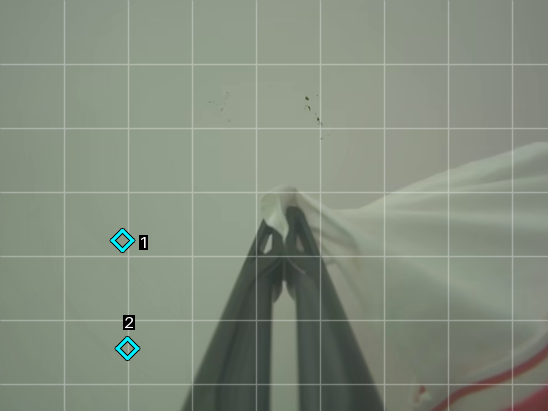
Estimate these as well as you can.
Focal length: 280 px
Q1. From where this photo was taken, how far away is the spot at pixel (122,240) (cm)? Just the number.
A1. 31.9

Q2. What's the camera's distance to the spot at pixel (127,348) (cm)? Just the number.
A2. 31.9

